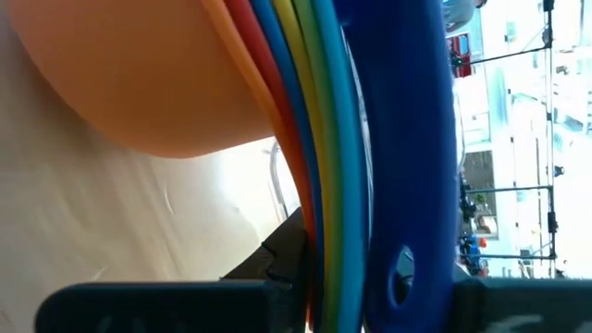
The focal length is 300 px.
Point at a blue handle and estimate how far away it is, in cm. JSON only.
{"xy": [393, 28], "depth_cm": 4.8}
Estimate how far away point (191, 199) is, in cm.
12.8
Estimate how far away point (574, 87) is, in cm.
236.3
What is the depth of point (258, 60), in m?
0.059
